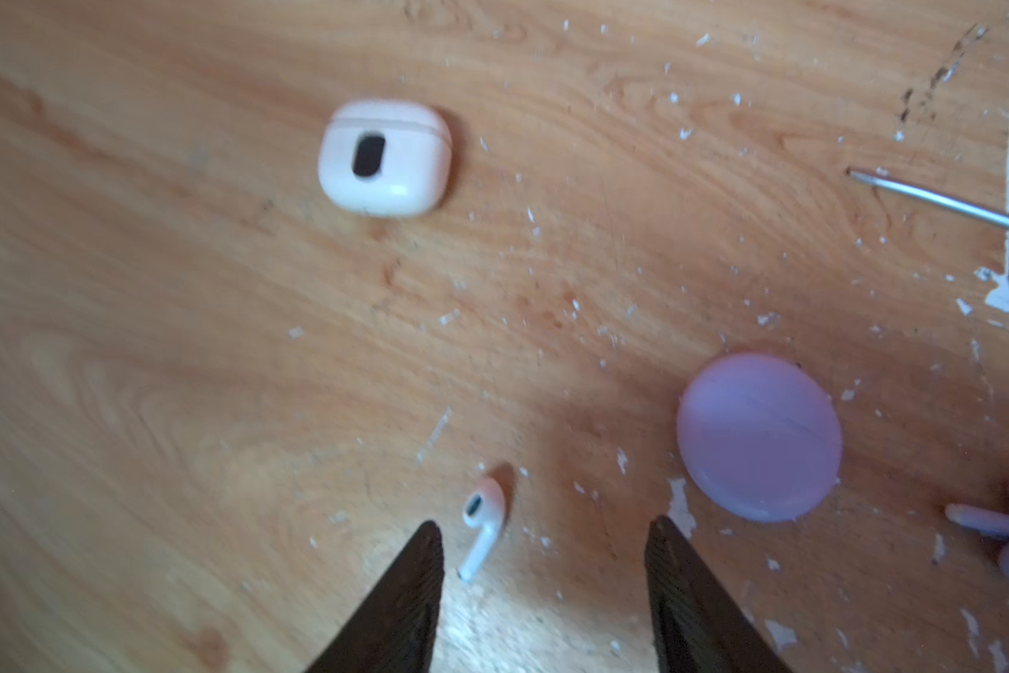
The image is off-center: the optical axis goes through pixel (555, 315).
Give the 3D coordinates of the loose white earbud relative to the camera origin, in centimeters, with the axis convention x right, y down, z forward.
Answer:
-2.3, 7.3, 14.4
